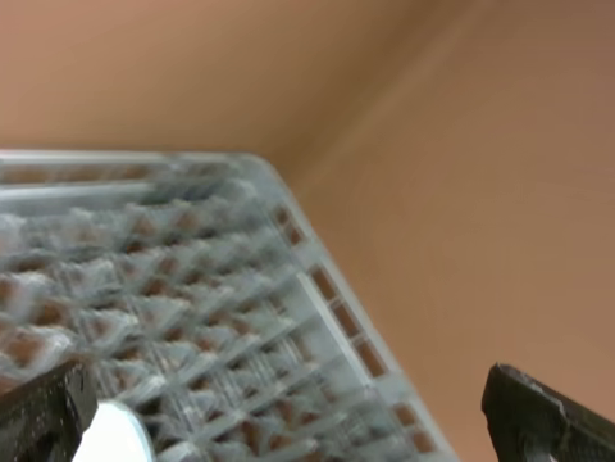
Tell the distance of the fingers tips to the grey rack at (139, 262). A rough figure will do. Around 0.38 m, I'd say.
